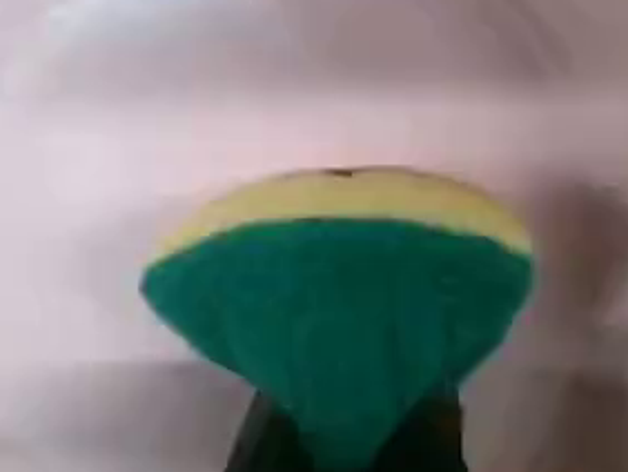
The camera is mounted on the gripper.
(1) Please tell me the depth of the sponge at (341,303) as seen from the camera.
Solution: 13.3 centimeters
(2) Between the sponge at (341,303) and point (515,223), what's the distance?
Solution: 3.3 centimeters
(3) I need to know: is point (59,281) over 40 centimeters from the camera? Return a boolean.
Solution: False
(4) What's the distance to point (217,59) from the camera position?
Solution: 15.4 centimeters
